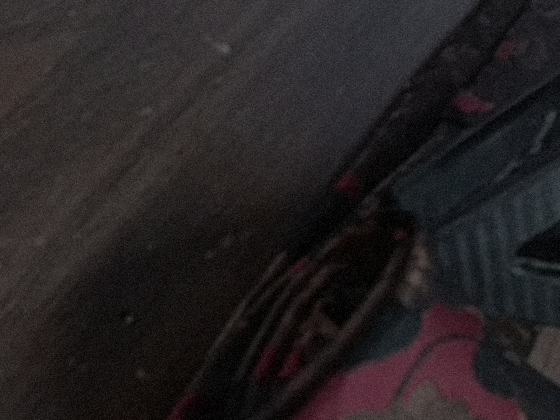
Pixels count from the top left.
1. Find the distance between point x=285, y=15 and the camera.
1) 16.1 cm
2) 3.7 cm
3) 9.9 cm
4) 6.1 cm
1
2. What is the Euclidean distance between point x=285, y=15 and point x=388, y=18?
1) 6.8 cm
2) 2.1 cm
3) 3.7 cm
3
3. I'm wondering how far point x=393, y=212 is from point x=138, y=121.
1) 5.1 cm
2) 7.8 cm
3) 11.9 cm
1
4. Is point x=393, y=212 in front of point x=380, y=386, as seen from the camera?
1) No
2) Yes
1
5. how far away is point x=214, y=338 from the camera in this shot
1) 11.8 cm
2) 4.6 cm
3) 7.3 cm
1
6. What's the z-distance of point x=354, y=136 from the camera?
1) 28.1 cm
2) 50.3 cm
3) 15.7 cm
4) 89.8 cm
3
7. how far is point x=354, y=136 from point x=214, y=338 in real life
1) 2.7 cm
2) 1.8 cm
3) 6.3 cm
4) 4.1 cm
3
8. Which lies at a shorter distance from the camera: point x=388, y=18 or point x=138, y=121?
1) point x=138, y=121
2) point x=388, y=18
1
